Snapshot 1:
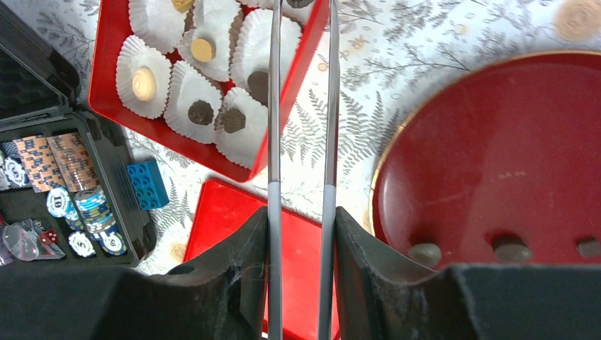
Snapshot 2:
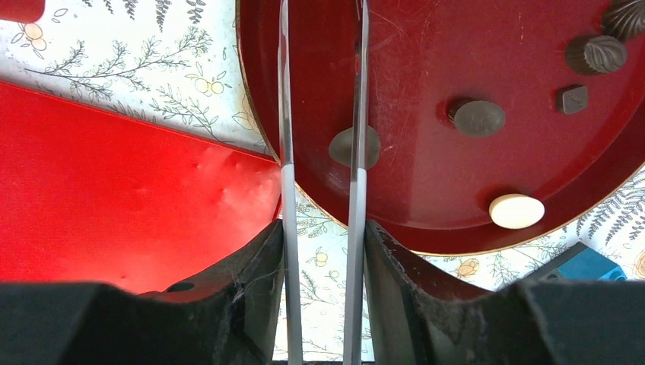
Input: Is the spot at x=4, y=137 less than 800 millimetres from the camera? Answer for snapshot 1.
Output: Yes.
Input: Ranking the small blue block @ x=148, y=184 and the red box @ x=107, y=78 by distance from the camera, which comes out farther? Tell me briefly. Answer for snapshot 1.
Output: Farther: the small blue block
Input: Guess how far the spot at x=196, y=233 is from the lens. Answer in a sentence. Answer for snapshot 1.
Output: It's roughly 429 millimetres from the lens.
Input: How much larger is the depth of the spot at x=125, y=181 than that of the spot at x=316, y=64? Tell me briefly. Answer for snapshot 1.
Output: Around 71 millimetres, I think.
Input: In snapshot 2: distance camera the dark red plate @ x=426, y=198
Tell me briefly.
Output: Roughly 257 millimetres.
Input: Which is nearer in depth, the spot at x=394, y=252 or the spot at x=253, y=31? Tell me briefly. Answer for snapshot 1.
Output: Going with the spot at x=394, y=252.
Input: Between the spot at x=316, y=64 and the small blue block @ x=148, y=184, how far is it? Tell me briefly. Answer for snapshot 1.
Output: Approximately 263 millimetres.
